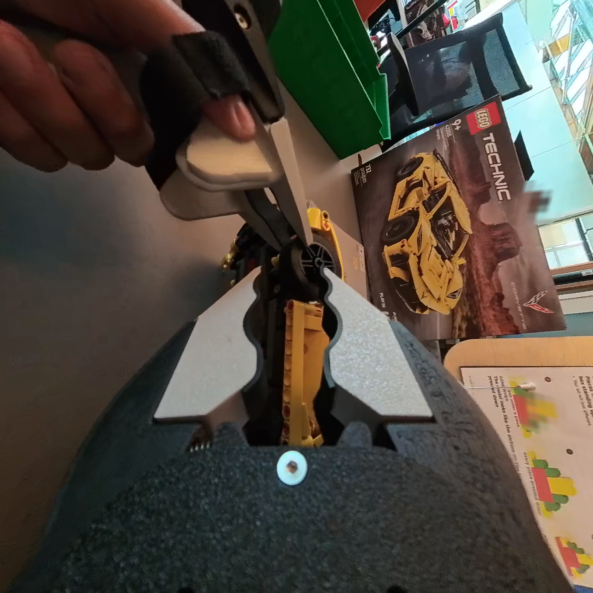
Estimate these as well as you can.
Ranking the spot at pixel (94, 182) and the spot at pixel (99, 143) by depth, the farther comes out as the spot at pixel (94, 182).
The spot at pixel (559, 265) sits 3.252 m from the camera.
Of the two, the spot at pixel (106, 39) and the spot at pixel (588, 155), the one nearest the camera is the spot at pixel (106, 39).
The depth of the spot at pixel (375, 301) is 0.504 m.
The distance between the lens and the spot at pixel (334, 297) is 0.107 m.
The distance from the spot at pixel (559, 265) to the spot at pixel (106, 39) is 4.730 m.
